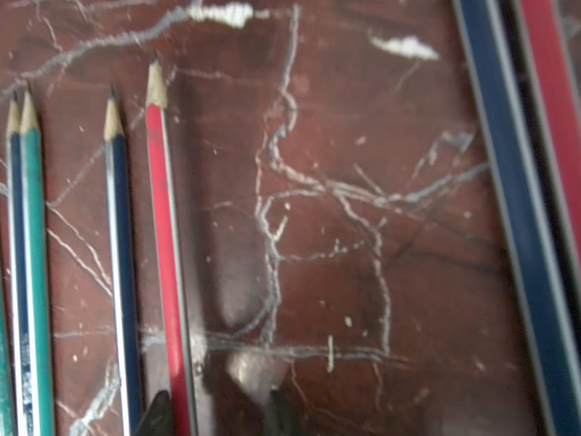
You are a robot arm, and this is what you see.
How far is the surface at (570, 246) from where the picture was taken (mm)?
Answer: The depth is 88mm.
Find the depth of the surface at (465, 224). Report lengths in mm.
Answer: About 96mm.
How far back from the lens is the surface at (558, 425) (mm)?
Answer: Around 89mm.
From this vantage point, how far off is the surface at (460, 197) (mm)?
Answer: The surface at (460, 197) sits about 96mm away.
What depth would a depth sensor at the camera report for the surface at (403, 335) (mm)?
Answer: It's 97mm away.
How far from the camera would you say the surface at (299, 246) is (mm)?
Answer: 101mm, roughly.
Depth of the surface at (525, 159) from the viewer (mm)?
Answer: The camera is 88mm from the surface at (525, 159).
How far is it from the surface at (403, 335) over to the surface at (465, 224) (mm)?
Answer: Around 31mm, point to point.
